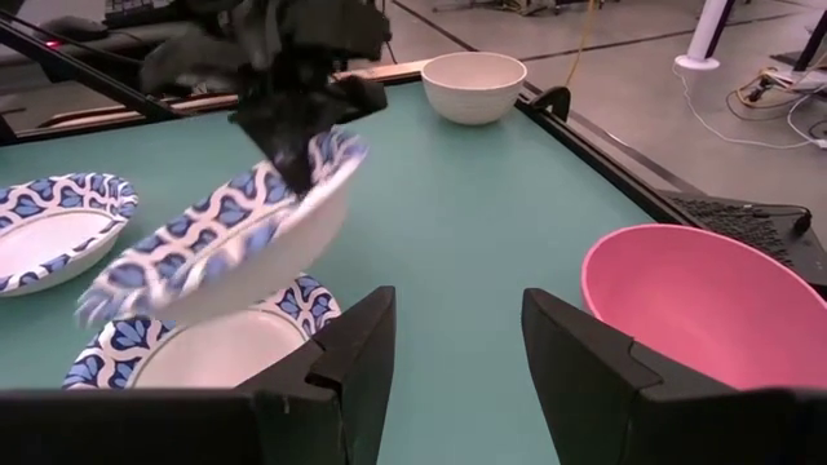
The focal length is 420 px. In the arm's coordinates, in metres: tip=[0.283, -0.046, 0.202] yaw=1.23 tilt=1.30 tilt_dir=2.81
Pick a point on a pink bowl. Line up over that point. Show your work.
Pink bowl: pixel (685, 288)
Where the gripper would land: below the picture
Offset right in the picture ≈ 0.192 m
Offset up in the picture ≈ 0.169 m
Picture right, in the arm's axes = (cos(yaw), sin(yaw)) = (cos(1.23), sin(1.23)) = (0.334, 0.942)
Picture up, in the arm's axes = (-sin(yaw), cos(yaw)) = (-0.942, 0.334)
Move = offset right * picture right + offset up * picture up = 0.192 * (0.334, 0.942) + 0.169 * (-0.942, 0.334) = (-0.095, 0.237) m
New position = tip + move = (0.283, -0.046) + (-0.095, 0.237) = (0.188, 0.191) m
Length of the move = sqrt((-0.095)^2 + 0.237^2) = 0.255 m
Lined up before moving (within 0.02 m)? 0.255 >= 0.02, so no
